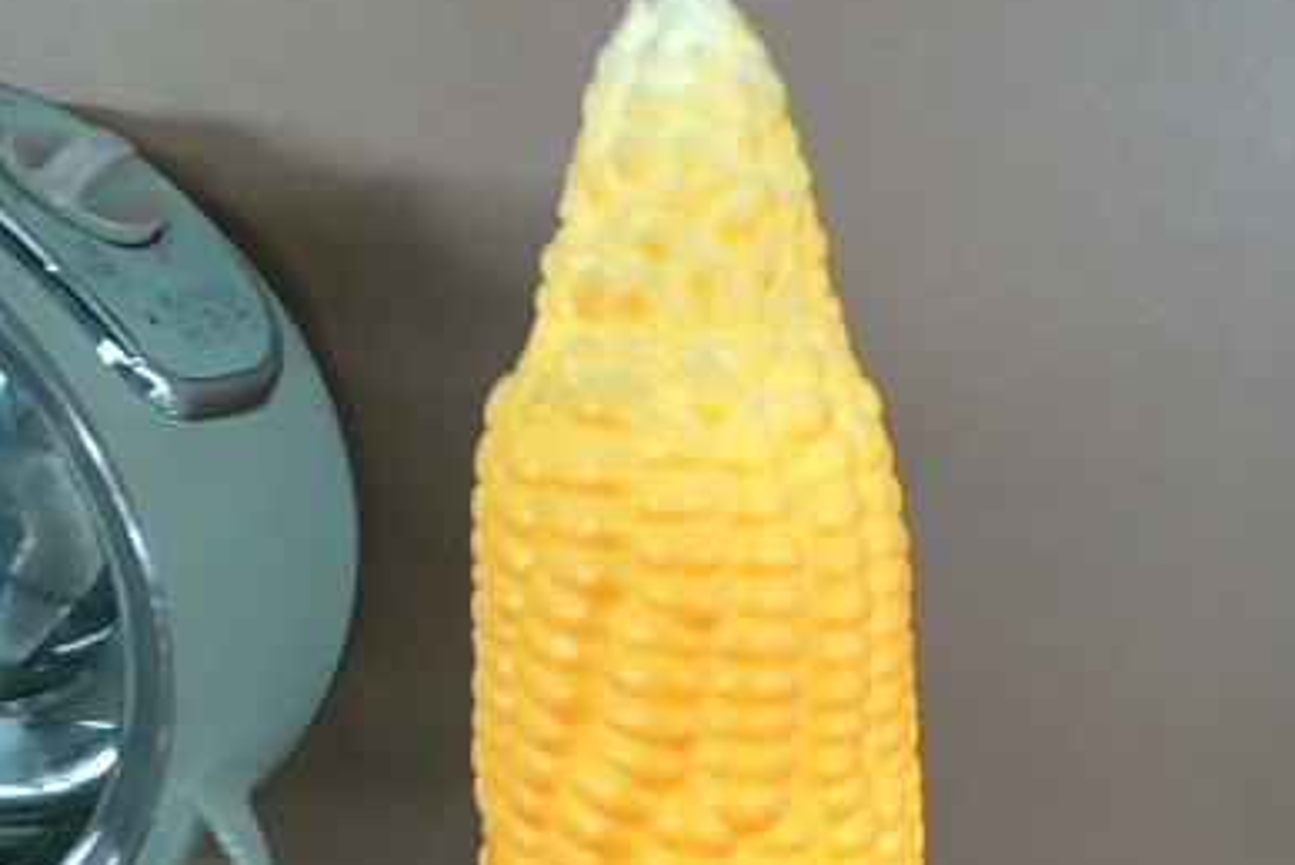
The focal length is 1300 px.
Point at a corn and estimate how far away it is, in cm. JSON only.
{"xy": [692, 546], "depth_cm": 10.1}
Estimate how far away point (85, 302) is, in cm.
29.6
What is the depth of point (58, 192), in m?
0.305
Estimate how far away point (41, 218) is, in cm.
29.8
